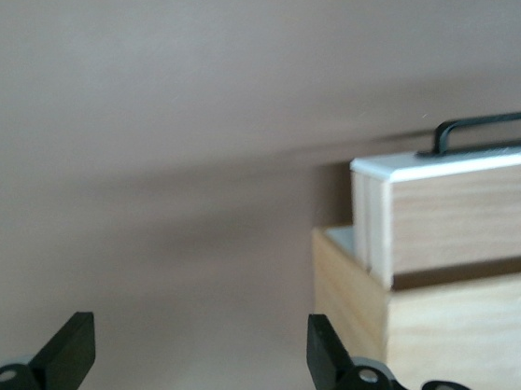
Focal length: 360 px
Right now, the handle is 33.5 centimetres from the gripper tips.
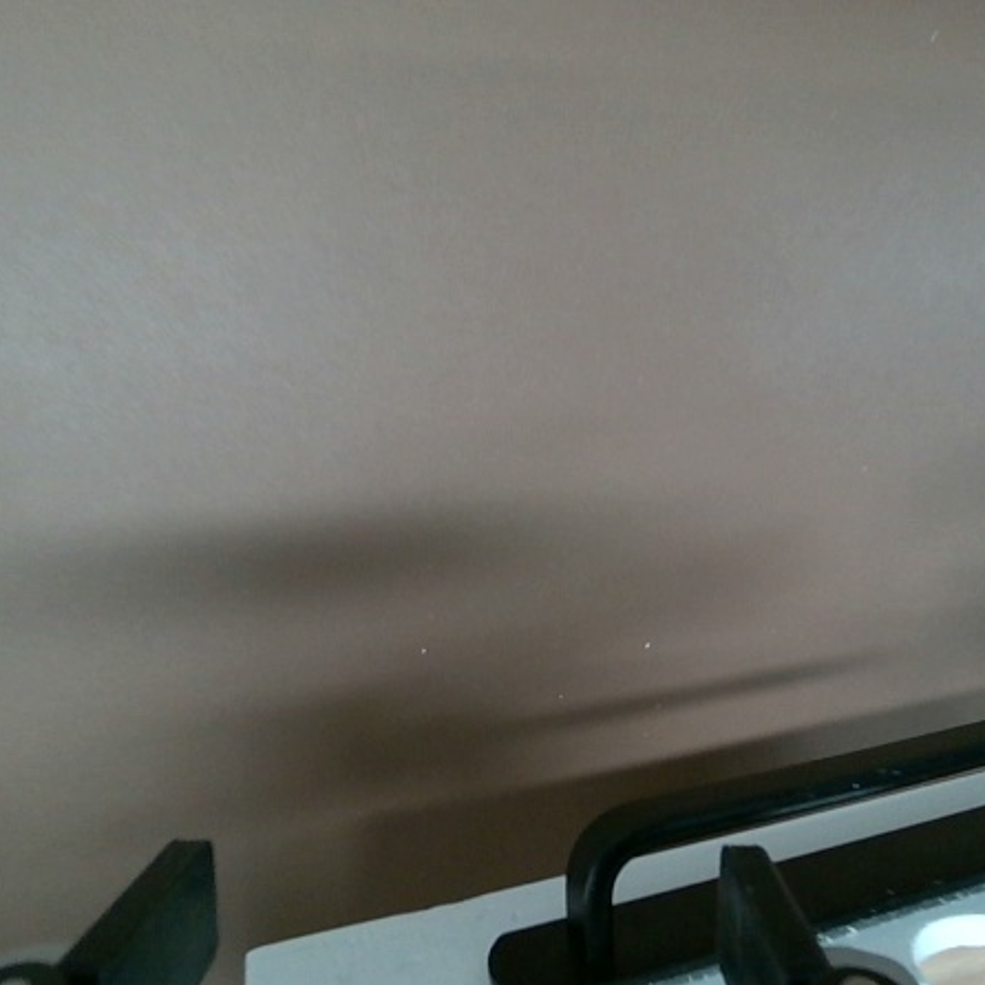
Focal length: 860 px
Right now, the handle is 6.4 centimetres from the gripper tips.
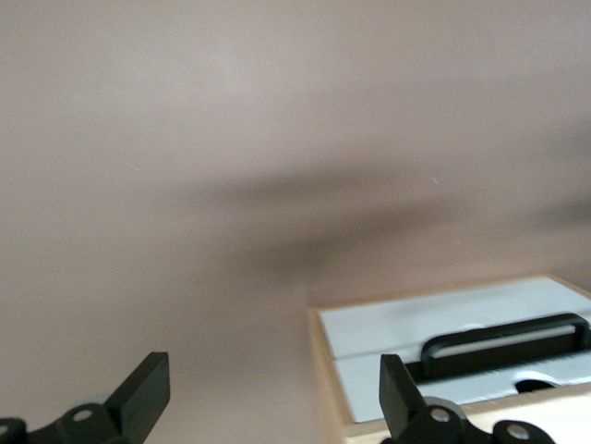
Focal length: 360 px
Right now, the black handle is 33.5 centimetres from the gripper tips.
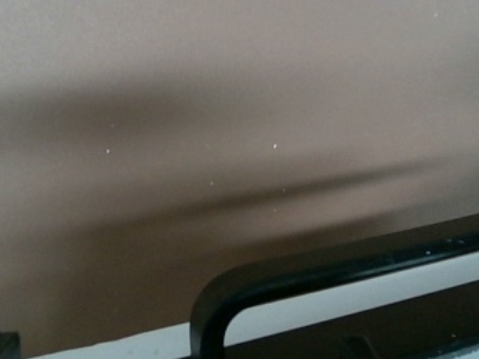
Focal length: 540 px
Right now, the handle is 3.3 centimetres from the gripper tips.
